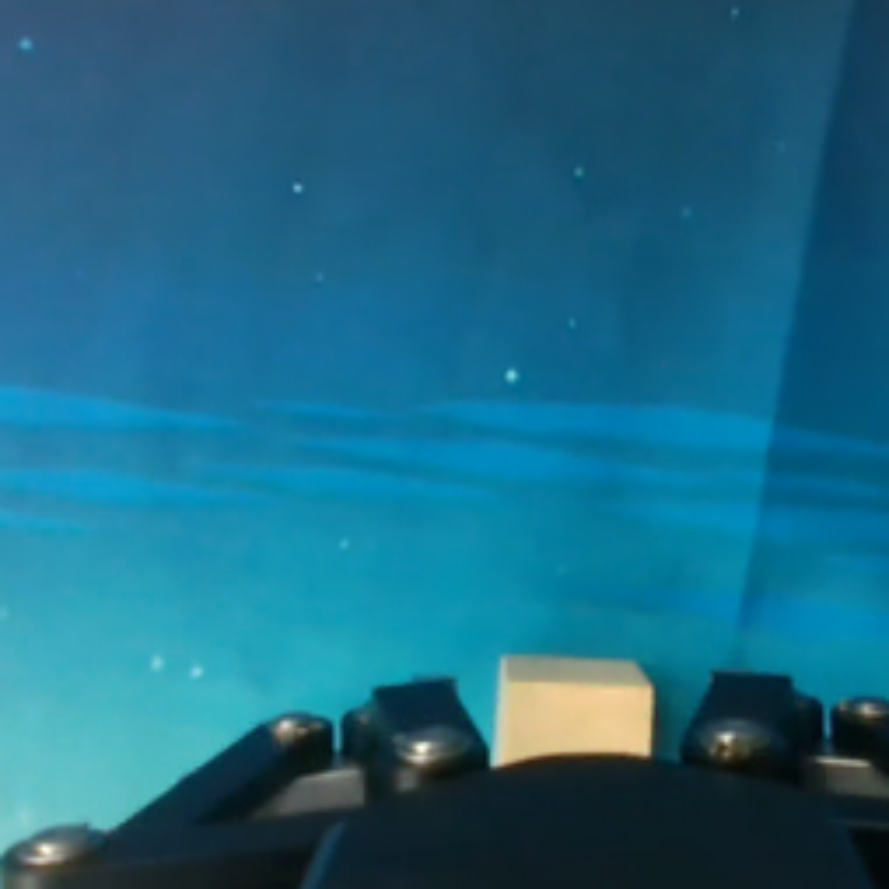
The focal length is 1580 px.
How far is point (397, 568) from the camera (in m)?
0.340
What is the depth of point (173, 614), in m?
0.335
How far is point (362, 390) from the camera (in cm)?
34.3
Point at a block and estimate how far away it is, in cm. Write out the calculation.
Pixel: (575, 698)
Opposite edges: (498, 710), (652, 710)
Apparent size = 652 − 498 = 154 px
Physical size ≈ 3.2 cm
Depth = focal length × physical size / apparent size = 1580 × 3.2 / 154 = 32.8 cm
